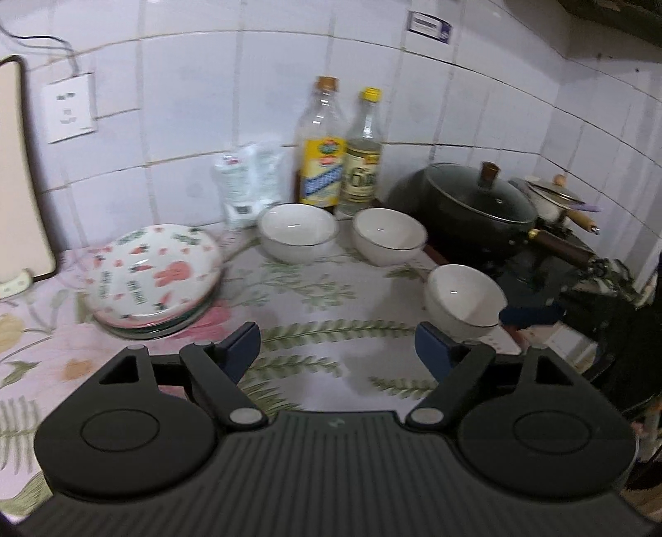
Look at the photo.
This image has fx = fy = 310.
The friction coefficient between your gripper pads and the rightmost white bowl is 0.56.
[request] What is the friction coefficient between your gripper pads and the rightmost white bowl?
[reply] It is 0.56
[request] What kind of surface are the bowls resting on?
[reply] A countertop with a floral, leafy pattern
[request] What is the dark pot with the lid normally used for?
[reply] It is used for cooking food on a stove.
[request] Kindly provide the distance between the point at (467, 157) and the plates at (152, 276). Answer in cm. Number only.
[reply] 78.7
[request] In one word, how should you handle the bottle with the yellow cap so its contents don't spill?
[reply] Upright
[request] Quick one: the point at (489, 287) nearer the lens than the point at (467, 157)? Return a boolean.
[reply] True
